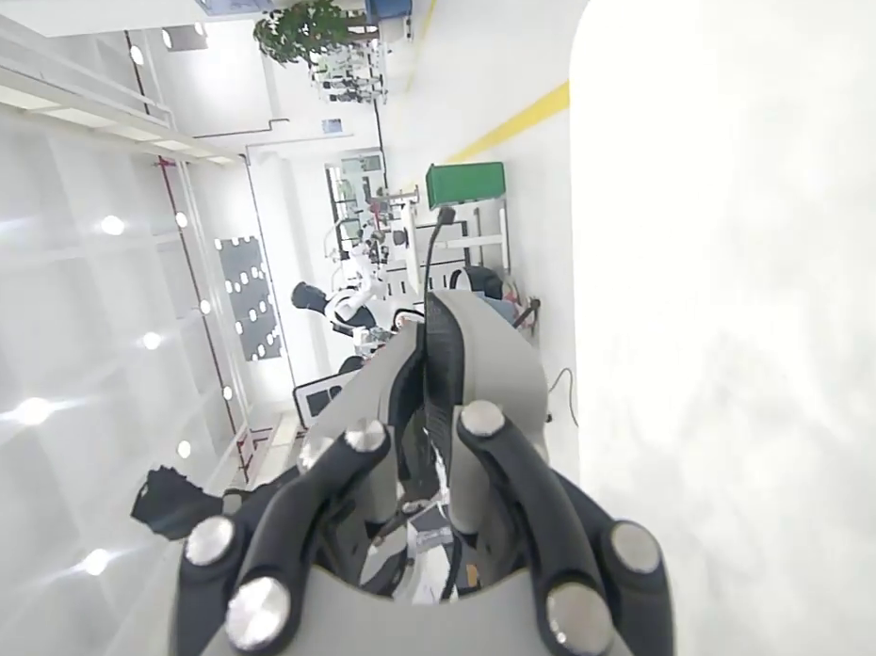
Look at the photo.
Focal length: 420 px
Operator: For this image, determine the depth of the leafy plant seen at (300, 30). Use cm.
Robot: Somewhere near 465.3 cm.
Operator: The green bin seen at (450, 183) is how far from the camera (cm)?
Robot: That's 249.6 cm.
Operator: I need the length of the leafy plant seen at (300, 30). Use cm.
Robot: I'd put the leafy plant seen at (300, 30) at 103.6 cm.
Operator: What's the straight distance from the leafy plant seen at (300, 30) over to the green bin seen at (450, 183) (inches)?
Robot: Roughly 140.3 in in a straight line.
